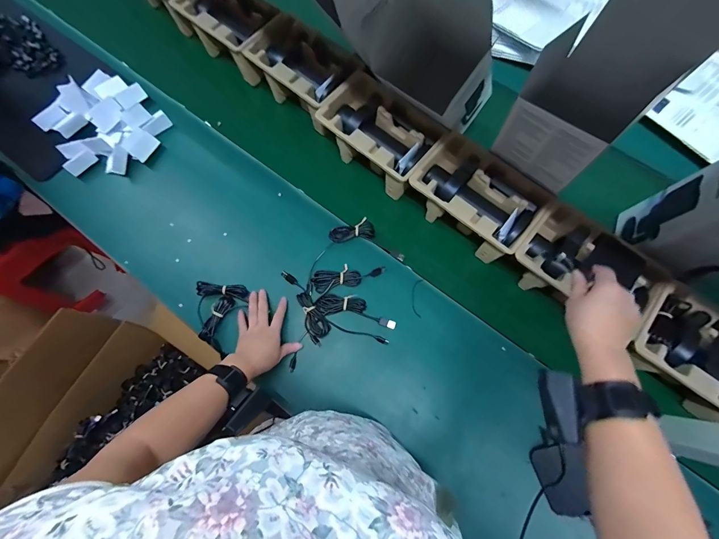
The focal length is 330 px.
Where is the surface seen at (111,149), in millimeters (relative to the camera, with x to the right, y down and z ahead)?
(-526, -254, 696)

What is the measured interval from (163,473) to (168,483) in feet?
0.037

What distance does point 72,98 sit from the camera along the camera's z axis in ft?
2.401

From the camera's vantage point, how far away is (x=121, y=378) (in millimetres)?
944

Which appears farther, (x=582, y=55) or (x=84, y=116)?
(x=84, y=116)

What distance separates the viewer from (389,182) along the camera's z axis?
0.670 m

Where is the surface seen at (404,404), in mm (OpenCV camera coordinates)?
(80, 243, 591)

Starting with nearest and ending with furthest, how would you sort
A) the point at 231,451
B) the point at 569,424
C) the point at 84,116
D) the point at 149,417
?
1. the point at 231,451
2. the point at 569,424
3. the point at 149,417
4. the point at 84,116

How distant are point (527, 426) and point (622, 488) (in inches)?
11.96

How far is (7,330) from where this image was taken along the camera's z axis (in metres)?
1.169

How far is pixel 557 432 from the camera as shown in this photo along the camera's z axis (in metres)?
0.335

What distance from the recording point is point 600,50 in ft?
1.642

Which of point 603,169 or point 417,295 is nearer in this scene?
point 417,295

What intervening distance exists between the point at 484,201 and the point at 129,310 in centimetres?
158.5

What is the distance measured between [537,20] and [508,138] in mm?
459

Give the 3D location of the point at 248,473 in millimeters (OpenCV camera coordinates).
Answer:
(-74, 137, 220)

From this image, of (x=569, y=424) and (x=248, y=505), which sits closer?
(x=248, y=505)

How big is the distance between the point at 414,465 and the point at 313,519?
24.7 centimetres

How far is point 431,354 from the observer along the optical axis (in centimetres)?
62.7

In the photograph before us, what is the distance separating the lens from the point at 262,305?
618 millimetres

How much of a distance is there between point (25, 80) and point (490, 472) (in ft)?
4.359

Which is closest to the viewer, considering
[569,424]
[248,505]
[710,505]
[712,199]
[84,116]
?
[248,505]

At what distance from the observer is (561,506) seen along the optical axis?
1.744 feet
